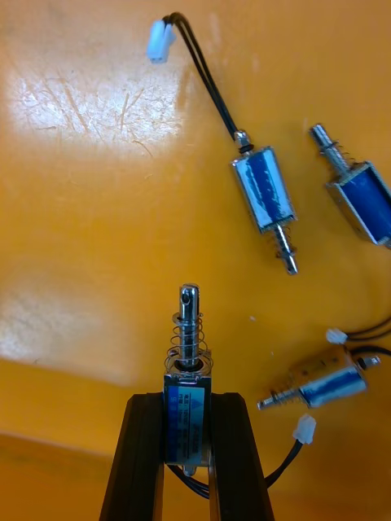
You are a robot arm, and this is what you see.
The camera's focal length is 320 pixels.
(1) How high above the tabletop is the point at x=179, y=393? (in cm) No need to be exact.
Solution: 6
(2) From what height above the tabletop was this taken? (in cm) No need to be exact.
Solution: 14
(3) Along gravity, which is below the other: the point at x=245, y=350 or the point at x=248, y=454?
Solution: point at x=245, y=350
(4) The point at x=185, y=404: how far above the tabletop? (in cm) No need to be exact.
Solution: 6
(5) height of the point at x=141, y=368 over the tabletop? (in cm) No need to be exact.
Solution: 0
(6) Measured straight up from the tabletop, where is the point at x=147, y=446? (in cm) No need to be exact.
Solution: 8
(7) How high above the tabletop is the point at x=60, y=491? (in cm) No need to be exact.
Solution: 2
